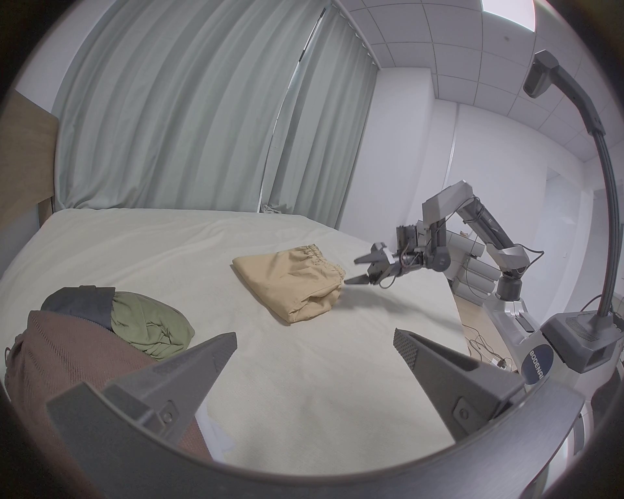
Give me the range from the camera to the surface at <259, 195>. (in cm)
The surface at <259, 195> sits about 135cm away.
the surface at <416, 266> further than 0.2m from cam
yes
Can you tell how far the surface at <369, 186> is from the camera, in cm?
211cm or so.
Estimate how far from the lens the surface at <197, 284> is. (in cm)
It's about 32cm away.
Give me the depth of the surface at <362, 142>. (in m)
It's 2.04m away.
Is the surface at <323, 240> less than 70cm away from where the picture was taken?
no
